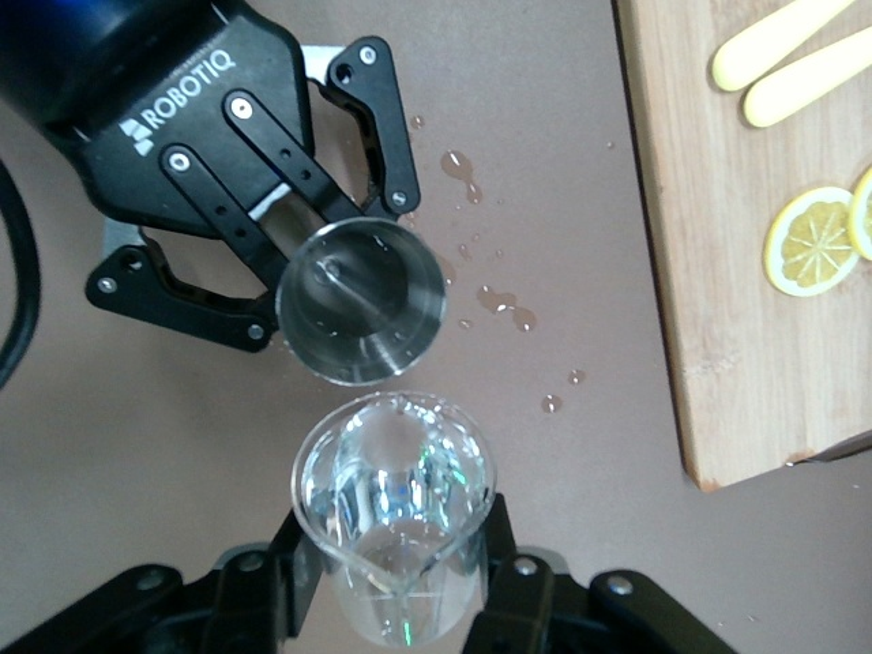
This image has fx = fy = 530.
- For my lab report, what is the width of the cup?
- 1.8 inches.
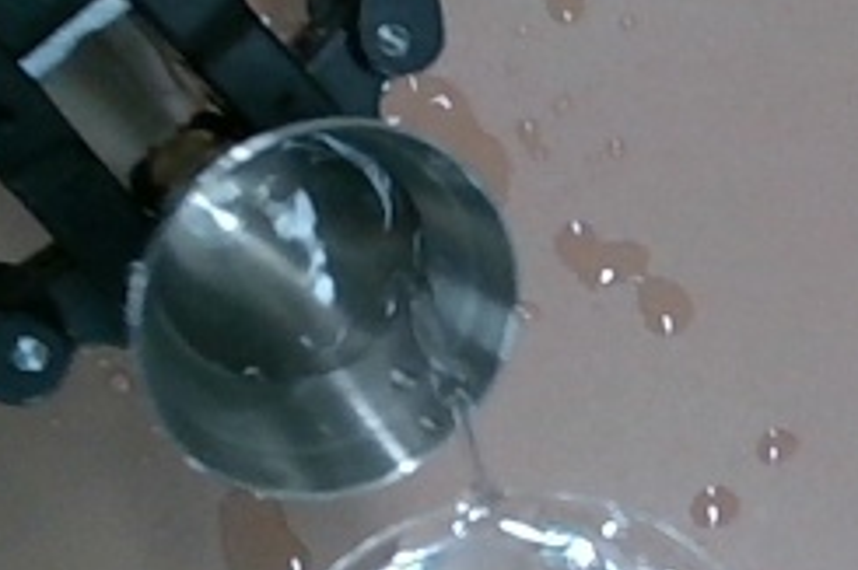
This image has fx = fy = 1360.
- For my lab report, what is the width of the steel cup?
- 1.7 inches.
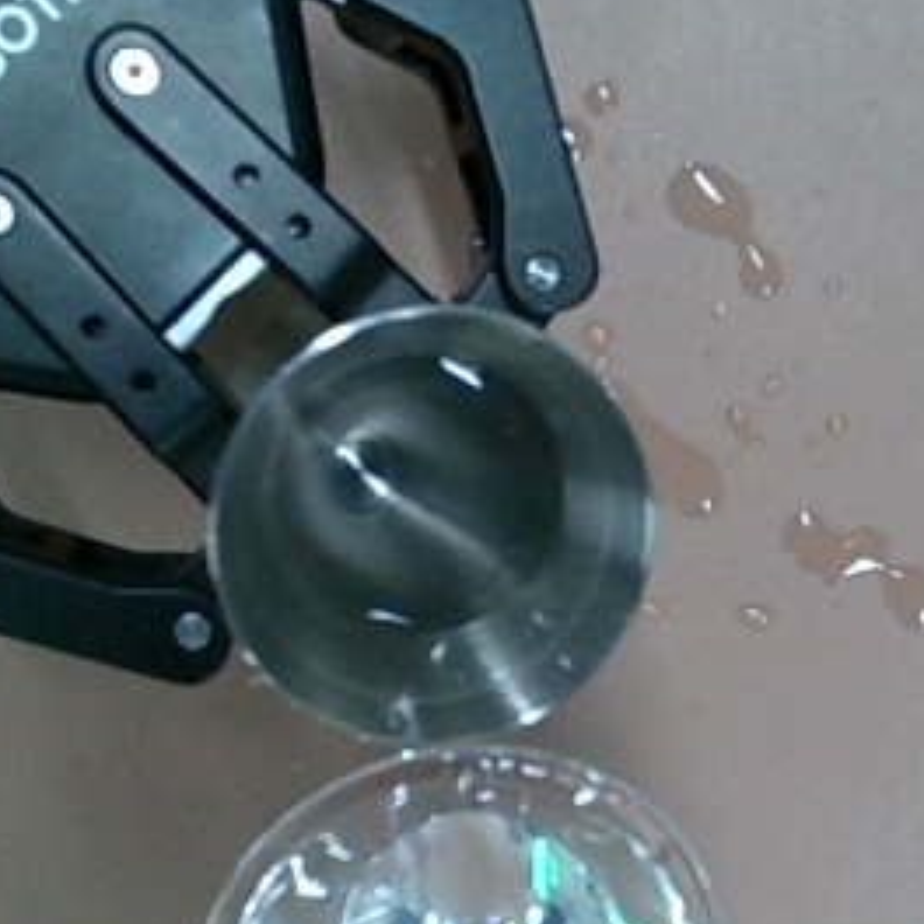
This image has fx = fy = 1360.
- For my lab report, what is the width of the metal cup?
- 1.7 inches.
